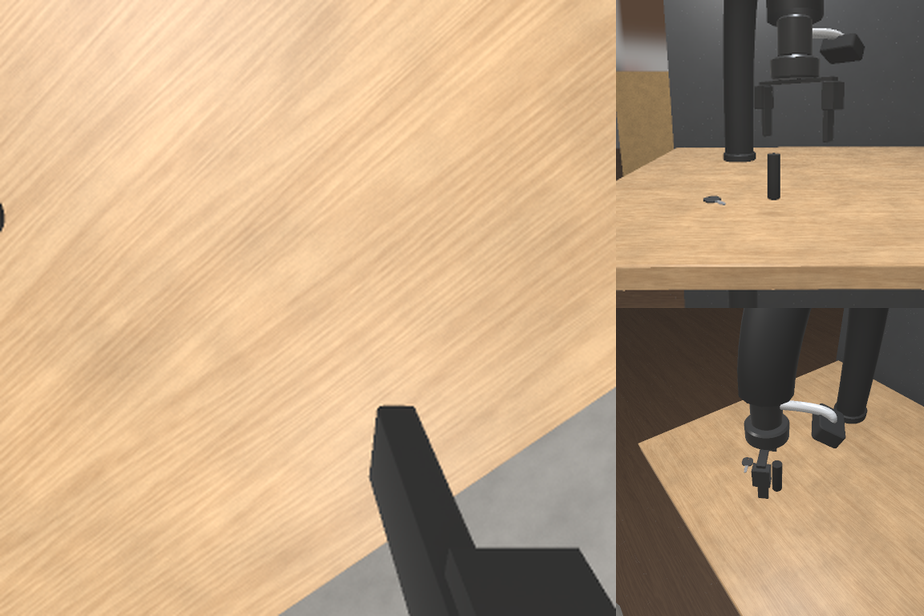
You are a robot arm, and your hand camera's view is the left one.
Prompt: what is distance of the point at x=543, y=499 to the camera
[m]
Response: 0.683 meters

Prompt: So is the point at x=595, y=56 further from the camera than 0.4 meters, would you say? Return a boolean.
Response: False

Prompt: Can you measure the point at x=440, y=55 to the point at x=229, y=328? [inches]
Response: 4.2 inches

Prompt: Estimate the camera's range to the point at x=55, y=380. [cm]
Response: 25.5 centimeters

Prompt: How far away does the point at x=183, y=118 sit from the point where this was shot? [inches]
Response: 8.8 inches

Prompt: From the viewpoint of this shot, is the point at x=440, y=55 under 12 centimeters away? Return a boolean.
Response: False

